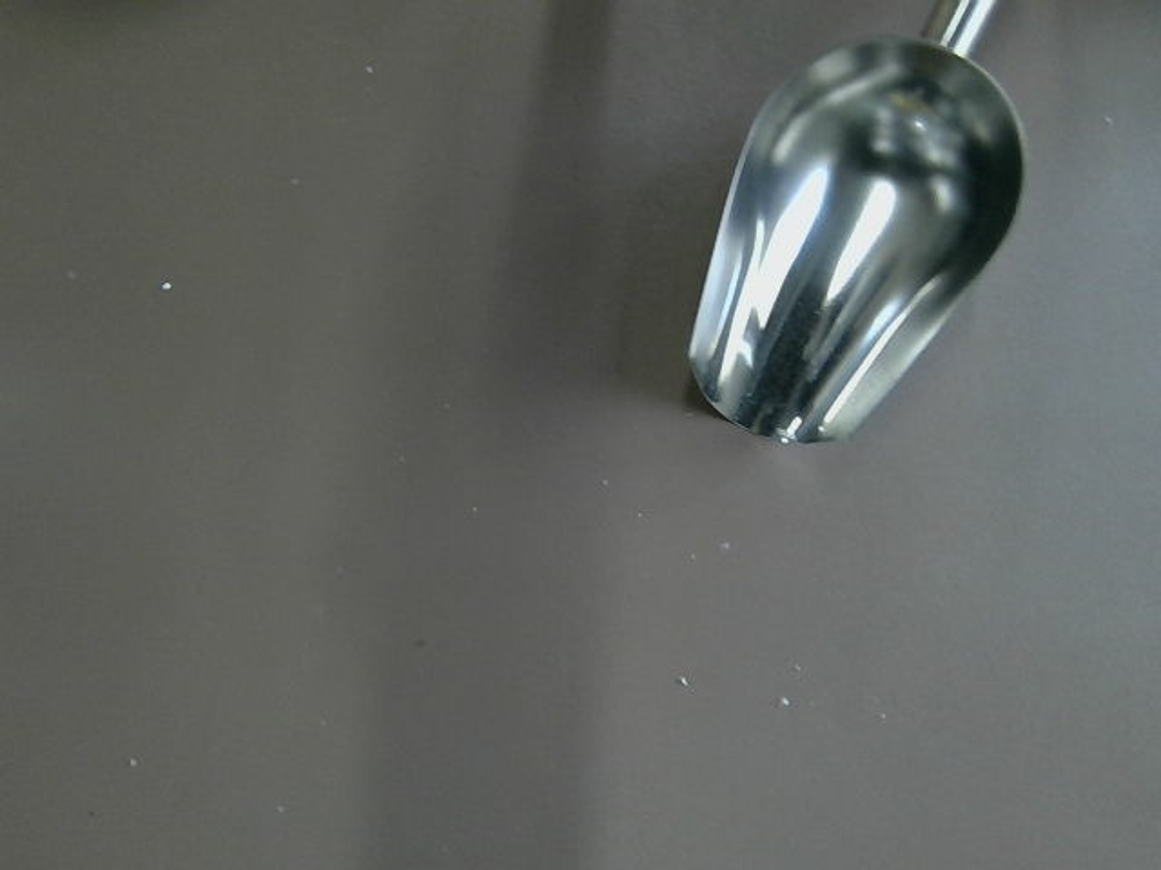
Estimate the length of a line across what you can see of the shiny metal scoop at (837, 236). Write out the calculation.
Physical span ≈ 15.2 cm
Edges: (717, 408), (964, 57)
Span in pixels = sqrt((964 - 717)^2 + (408 - 57)^2) = 429 px
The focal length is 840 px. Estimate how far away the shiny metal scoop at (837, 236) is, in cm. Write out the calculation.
Depth = focal length * physical span / span in pixels = 840 * 15.2 / 429 = 29.8 cm
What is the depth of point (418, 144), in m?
0.351
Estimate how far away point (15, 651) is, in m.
0.351
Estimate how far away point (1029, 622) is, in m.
0.323
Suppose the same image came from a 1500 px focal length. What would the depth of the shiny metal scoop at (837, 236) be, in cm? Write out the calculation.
Depth = focal length * physical span / span in pixels = 1500 * 15.2 / 429 = 53.1 cm
